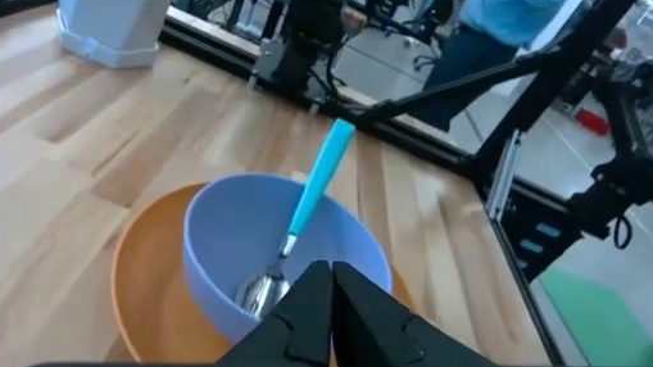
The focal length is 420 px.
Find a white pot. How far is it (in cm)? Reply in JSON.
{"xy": [112, 9], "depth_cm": 51.0}
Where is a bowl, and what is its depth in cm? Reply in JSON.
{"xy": [237, 214], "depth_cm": 33.0}
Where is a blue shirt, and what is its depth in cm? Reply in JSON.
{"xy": [511, 5], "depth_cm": 165.3}
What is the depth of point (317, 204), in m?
0.341
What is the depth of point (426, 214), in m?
0.585
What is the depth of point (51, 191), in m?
0.347
